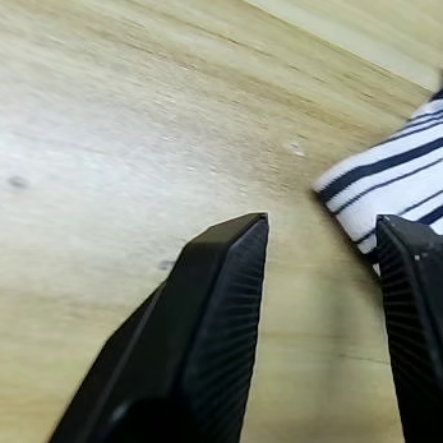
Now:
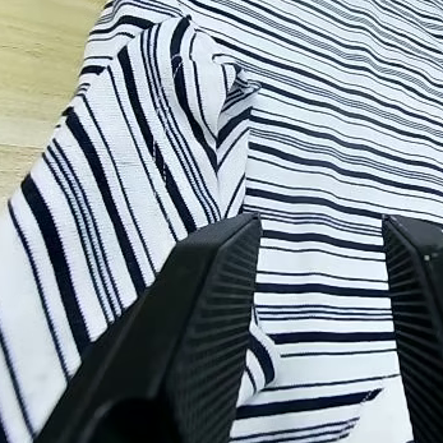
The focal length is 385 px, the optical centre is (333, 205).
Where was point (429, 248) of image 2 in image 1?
on the gripper
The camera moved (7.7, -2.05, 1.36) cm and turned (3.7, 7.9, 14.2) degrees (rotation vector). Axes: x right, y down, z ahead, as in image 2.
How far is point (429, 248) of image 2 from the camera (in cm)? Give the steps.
Match in image 1: it moves with the camera, so can't triangulate
Depth ≈ 7.3 cm
